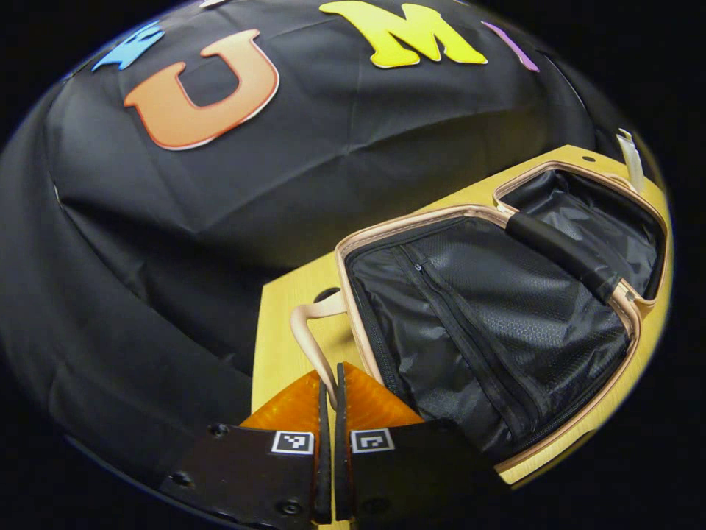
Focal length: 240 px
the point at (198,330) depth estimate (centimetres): 41.0
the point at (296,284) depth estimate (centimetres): 41.1
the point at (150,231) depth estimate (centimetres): 30.4
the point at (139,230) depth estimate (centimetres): 29.2
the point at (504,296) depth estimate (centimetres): 19.2
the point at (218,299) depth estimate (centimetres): 42.6
